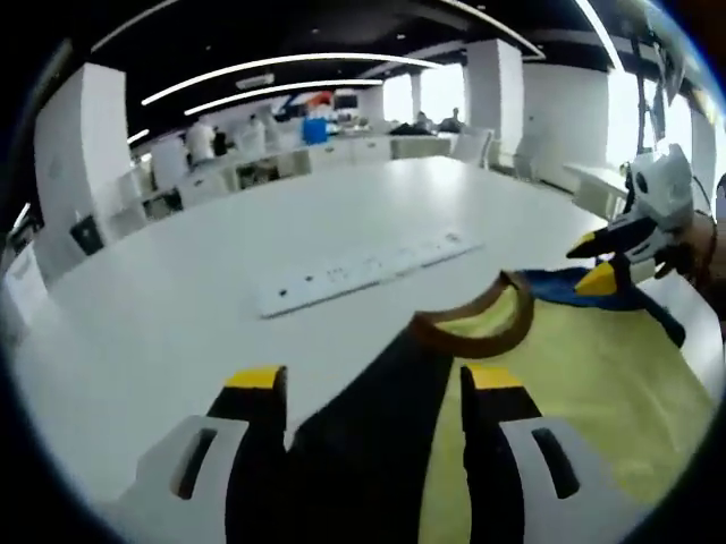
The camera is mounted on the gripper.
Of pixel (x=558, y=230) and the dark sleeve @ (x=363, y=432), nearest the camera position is the dark sleeve @ (x=363, y=432).
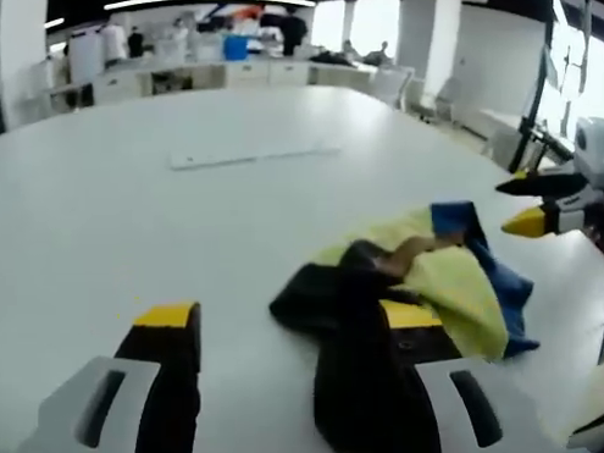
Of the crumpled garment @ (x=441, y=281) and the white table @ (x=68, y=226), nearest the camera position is the crumpled garment.
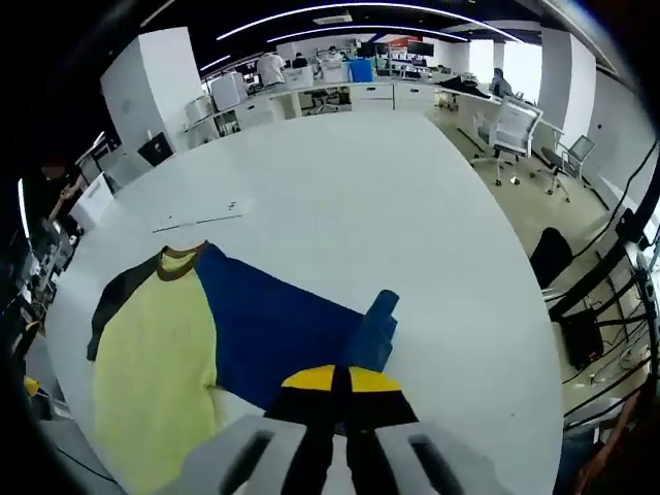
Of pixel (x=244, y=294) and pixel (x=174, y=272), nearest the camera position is pixel (x=244, y=294).
